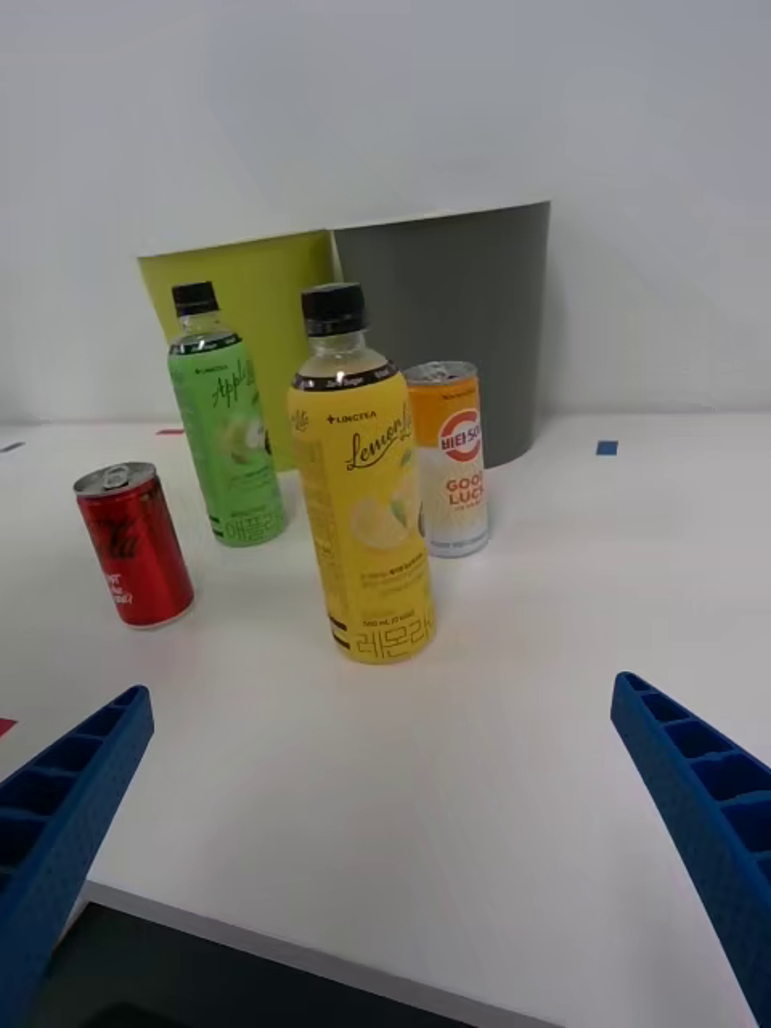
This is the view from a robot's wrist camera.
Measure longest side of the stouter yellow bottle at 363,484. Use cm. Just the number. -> 20.8
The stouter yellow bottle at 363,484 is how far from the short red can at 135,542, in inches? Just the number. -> 6.9
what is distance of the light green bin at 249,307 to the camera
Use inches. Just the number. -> 22.9
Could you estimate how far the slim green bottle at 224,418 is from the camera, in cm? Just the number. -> 47.6
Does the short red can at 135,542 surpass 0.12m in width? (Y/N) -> N
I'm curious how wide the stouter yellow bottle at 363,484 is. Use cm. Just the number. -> 6.0
